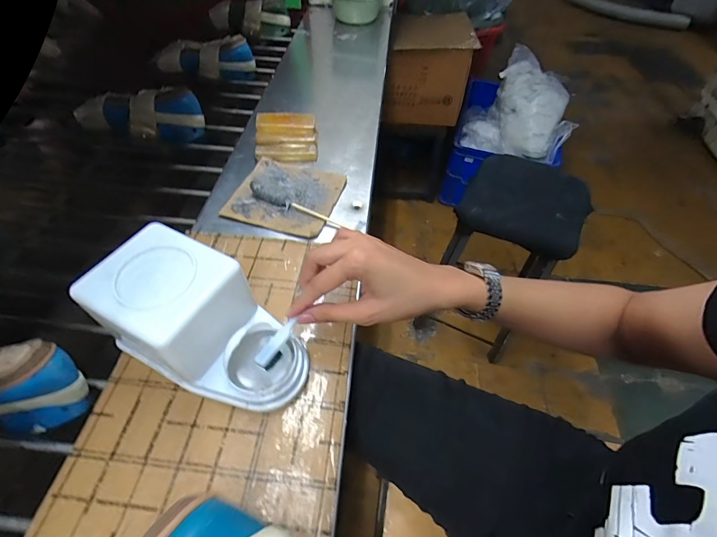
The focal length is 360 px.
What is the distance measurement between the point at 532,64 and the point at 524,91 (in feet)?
0.355

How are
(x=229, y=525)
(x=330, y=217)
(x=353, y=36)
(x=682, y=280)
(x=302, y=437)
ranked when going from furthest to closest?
(x=682, y=280)
(x=353, y=36)
(x=330, y=217)
(x=302, y=437)
(x=229, y=525)

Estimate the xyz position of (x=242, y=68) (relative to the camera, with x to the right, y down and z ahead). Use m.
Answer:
(-0.273, -0.473, 0.840)

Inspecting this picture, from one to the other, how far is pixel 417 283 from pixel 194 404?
0.779ft

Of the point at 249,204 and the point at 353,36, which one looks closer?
the point at 249,204

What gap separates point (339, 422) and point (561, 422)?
0.301 m

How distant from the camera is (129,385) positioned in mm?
348

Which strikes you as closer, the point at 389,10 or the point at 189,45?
the point at 189,45

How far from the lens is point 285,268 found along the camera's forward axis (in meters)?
0.439

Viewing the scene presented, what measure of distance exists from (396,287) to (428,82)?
3.856 ft

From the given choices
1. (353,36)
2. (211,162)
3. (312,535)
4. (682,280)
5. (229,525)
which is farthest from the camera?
(682,280)

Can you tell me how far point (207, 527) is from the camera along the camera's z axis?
0.185m

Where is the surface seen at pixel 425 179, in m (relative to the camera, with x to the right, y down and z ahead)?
(0.312, -0.416, 1.657)

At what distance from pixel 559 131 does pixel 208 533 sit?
1.756 metres

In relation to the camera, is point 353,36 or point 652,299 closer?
point 652,299

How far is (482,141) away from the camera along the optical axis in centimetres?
155.0

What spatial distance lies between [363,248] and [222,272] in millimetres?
124

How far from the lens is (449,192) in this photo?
5.558 ft

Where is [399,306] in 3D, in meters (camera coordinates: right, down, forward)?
(0.036, 0.033, 0.309)

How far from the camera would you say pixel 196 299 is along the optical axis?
29.4 centimetres

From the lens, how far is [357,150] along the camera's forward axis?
1.986ft

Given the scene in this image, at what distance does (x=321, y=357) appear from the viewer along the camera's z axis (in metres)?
0.369

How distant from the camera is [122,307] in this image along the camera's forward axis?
0.282 meters
